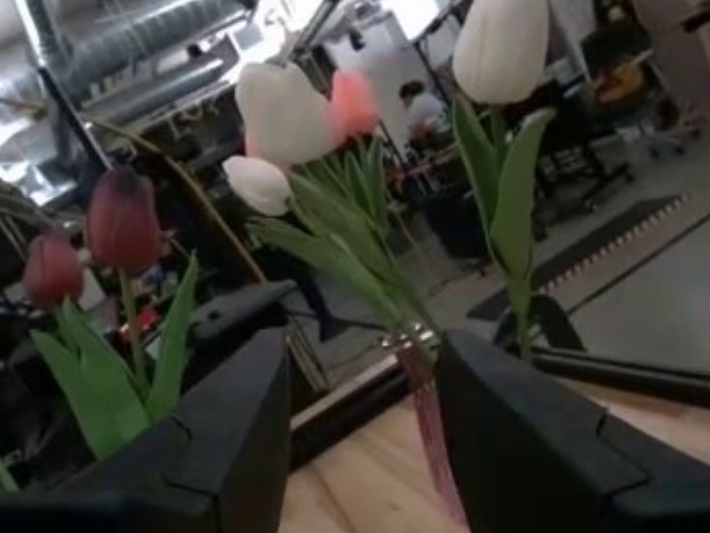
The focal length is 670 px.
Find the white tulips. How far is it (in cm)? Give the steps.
Position in the image: (501, 38)
Endpoints: (457, 38), (548, 38)
Apparent span = 548 - 457 = 91 px
Physical span ≈ 3.2 cm
Depth = focal length * physical span / apparent span = 670 * 3.2 / 91 = 23.6 cm
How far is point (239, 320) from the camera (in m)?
1.134
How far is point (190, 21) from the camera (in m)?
4.781
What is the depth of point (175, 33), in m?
4.787
